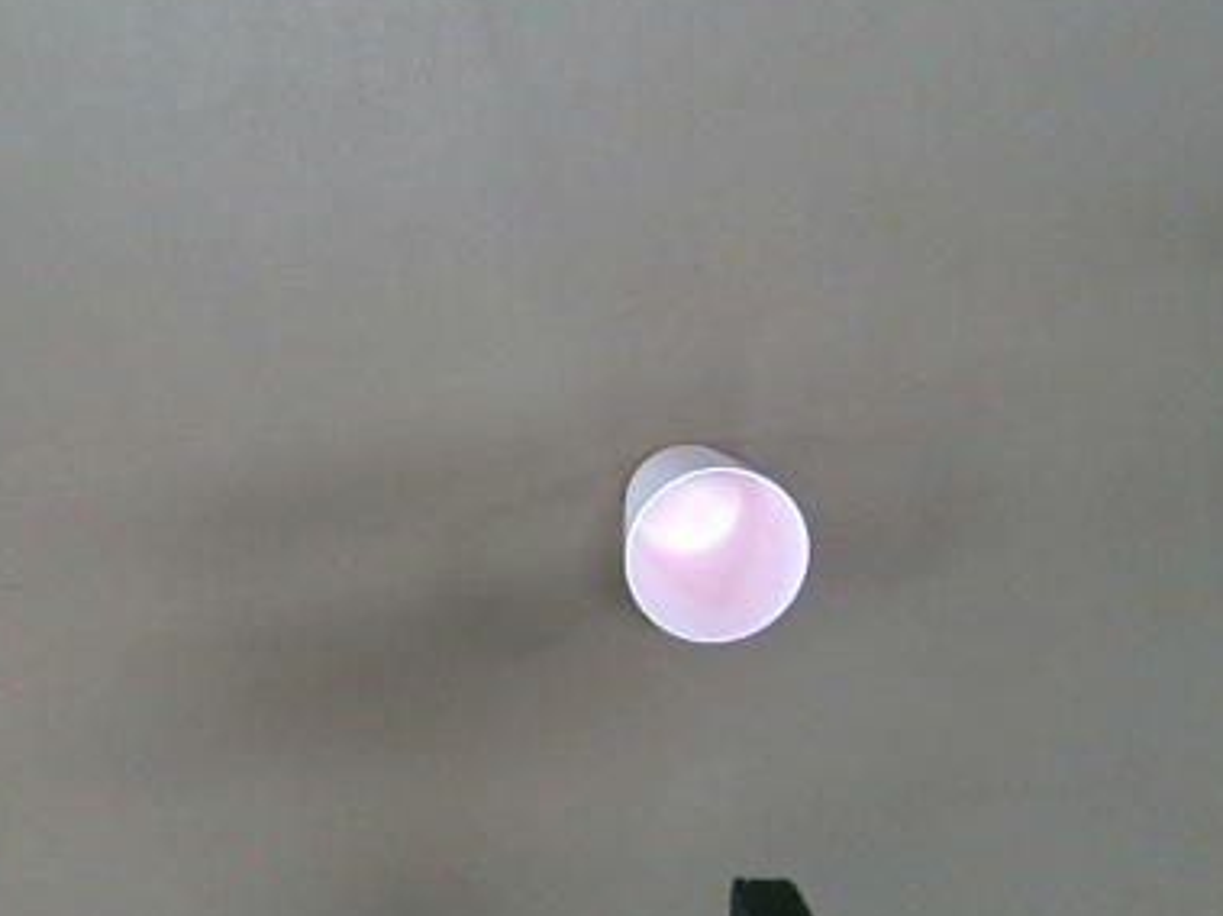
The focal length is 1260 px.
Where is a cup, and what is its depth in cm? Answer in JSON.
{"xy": [711, 533], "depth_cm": 58.0}
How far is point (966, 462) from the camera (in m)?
0.589
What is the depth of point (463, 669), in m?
0.613
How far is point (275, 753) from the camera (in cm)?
62.4
